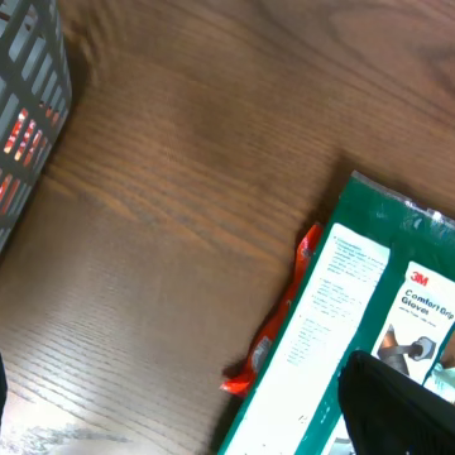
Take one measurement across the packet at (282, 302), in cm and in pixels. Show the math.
Real span ≈ 16.2 cm
Endpoints: (232, 393), (322, 230)
Span in the image = sqrt((322 - 232)^2 + (393 - 230)^2) = 186 px
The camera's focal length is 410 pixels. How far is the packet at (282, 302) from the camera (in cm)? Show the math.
Distance from the camera = focal length * real span / span in the image = 410 * 16.2 / 186 = 35.7 cm
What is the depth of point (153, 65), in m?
0.38
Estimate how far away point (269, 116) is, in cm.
38.2
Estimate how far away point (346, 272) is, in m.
0.33
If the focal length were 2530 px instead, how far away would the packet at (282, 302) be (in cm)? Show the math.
Distance from the camera = focal length * real span / span in the image = 2530 * 16.2 / 186 = 220.4 cm
